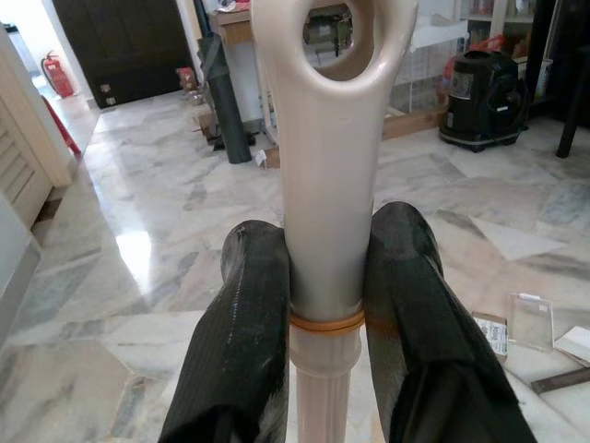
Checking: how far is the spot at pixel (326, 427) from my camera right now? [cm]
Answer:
From the lens, the spot at pixel (326, 427) is about 13.0 centimetres away.
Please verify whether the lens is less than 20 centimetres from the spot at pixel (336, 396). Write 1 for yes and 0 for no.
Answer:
1
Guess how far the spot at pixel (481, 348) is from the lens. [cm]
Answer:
The distance between the lens and the spot at pixel (481, 348) is 7.2 centimetres.
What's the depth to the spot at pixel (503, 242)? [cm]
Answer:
The camera sees the spot at pixel (503, 242) at a depth of 120.7 centimetres.
